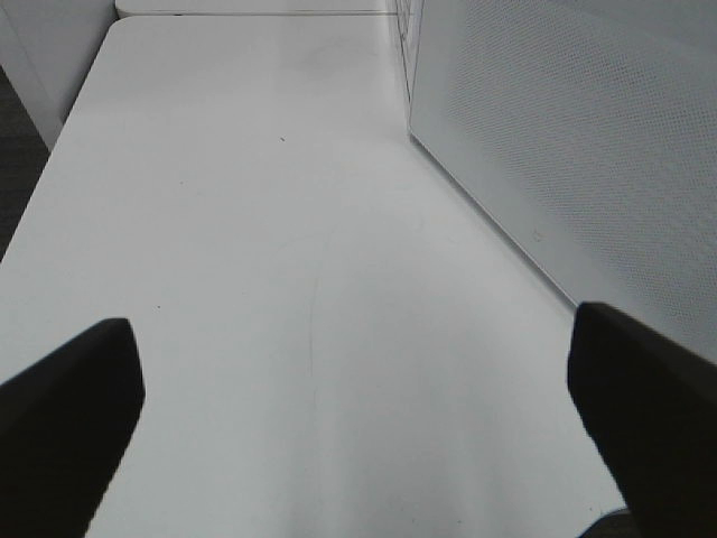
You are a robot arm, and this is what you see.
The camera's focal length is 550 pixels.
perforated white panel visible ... yes
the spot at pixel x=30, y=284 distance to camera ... 44 cm
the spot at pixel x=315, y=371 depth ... 39 cm
